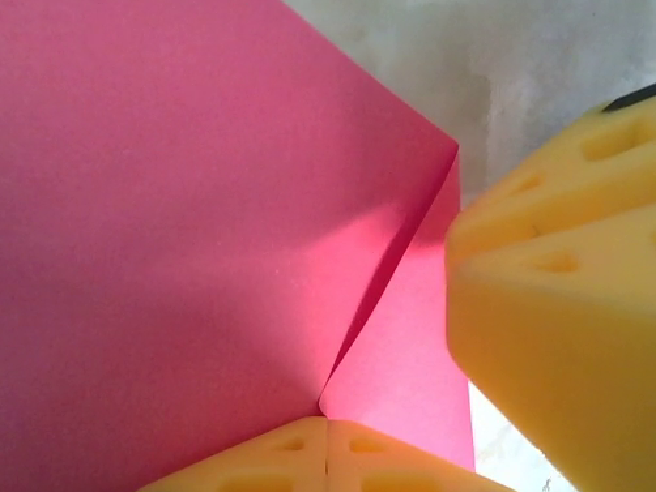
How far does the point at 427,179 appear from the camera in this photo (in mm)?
91

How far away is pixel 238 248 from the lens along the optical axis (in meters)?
0.071

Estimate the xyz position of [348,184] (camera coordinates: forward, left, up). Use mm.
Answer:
(80, -3, 10)

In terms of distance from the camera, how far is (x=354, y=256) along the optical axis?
0.280 feet

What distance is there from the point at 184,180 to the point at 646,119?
6.0 cm

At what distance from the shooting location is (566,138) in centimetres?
7.7

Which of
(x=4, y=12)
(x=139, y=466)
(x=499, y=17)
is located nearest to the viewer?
(x=4, y=12)

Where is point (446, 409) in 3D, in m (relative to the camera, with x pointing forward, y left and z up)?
(0.116, -0.027, -0.037)

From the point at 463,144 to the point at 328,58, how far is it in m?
0.034

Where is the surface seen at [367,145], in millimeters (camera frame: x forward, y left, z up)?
(80, -6, 16)

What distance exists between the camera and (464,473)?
0.070 metres

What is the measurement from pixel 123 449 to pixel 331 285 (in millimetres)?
39

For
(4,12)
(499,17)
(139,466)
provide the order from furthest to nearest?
(499,17) > (139,466) > (4,12)

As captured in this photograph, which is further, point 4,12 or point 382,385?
point 382,385

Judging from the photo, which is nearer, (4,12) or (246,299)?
(4,12)

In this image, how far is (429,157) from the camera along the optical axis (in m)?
0.089

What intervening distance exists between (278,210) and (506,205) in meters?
0.031

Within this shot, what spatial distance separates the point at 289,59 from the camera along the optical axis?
0.223 ft

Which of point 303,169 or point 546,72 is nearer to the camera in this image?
point 303,169

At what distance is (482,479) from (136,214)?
2.22 inches

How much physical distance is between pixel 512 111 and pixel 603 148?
0.033 metres

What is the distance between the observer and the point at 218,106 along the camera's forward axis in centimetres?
6.4

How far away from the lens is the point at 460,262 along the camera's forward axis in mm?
71
